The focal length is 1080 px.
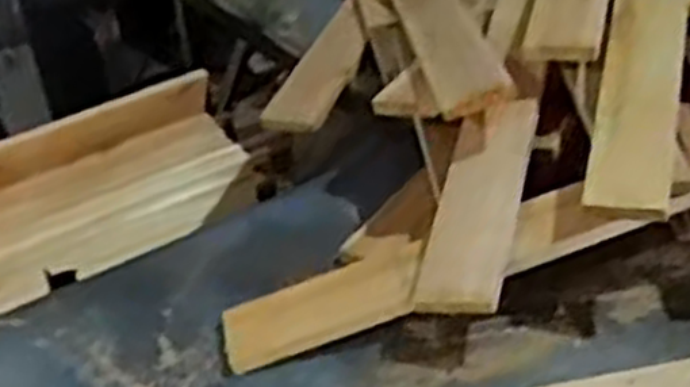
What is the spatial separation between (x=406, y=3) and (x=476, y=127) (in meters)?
0.585

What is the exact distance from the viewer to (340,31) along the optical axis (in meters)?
1.621

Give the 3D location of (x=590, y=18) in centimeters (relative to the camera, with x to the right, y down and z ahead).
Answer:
(31.1, -22.2, 135.0)

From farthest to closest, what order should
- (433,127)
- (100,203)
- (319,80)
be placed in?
1. (100,203)
2. (319,80)
3. (433,127)

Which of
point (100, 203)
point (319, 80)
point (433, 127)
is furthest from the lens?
point (100, 203)

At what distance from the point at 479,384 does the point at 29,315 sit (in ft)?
1.716

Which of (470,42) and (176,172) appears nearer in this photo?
(470,42)

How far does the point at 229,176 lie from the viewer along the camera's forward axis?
1.897 m

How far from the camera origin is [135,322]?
3.978 ft

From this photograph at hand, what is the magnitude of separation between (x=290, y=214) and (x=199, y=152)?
572mm

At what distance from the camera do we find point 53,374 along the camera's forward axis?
1155 mm

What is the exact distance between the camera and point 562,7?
132.6 centimetres

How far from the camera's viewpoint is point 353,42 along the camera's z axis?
5.407 ft

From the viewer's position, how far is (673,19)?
1263 millimetres

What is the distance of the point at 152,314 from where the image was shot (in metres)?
1.230

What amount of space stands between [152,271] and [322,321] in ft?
0.852

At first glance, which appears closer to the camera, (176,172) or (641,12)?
(641,12)

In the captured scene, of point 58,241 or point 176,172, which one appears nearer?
point 58,241

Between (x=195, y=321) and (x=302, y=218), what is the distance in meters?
0.214

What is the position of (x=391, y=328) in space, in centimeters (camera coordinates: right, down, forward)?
(4.9, 14.0, 112.2)

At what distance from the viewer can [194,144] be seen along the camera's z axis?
1.886 meters

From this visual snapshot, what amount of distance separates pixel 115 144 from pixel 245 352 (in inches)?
31.00

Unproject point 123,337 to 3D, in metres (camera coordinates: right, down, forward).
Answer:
(-0.239, 0.156, 1.191)
